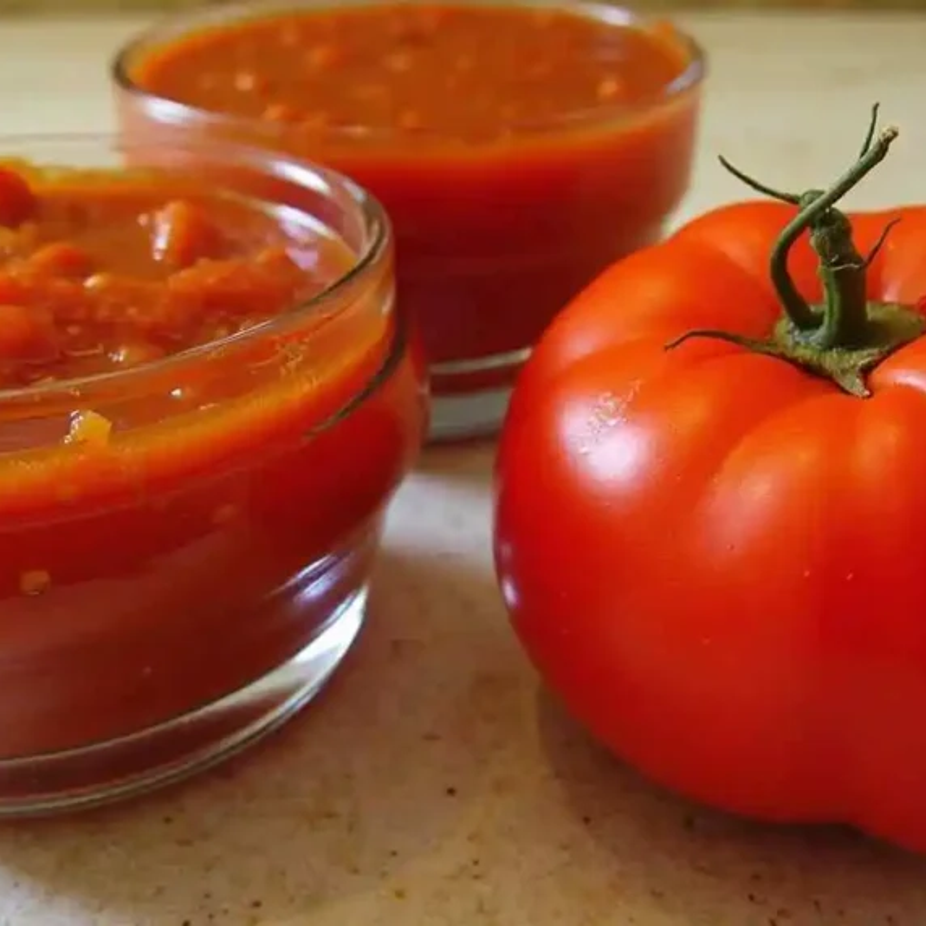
The estimated depth of the tomato stem nub at (841, 279) from the camera is 23.8 cm.
